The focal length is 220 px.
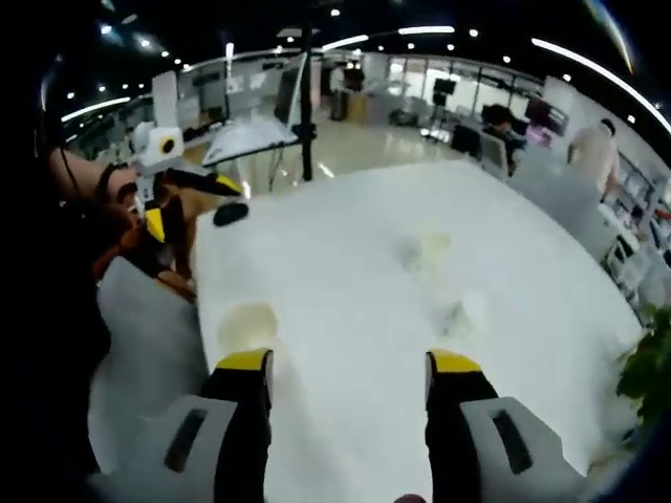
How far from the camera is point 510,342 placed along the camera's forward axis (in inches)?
11.69

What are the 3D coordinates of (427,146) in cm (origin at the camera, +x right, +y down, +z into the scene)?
(162.4, -220.3, 390.9)

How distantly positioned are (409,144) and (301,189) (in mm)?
4021

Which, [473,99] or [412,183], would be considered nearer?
[412,183]

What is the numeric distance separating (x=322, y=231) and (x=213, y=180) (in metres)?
0.258

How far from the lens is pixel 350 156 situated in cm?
312.8

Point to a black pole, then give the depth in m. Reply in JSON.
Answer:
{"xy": [306, 94], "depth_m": 0.575}

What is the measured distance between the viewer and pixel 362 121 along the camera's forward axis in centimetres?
445.4

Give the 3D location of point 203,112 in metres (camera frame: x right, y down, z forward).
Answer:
(-3.658, -3.652, 3.937)

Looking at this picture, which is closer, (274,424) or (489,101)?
(274,424)

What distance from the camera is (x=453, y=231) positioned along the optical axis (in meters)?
0.516

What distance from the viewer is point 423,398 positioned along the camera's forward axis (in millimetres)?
244

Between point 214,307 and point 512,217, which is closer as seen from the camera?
point 214,307

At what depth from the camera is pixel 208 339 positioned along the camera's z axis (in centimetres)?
28.8

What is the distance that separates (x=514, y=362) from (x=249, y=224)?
627 mm

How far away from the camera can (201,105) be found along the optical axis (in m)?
3.778

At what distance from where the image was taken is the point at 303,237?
473 millimetres

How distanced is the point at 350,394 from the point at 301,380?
0.068 metres
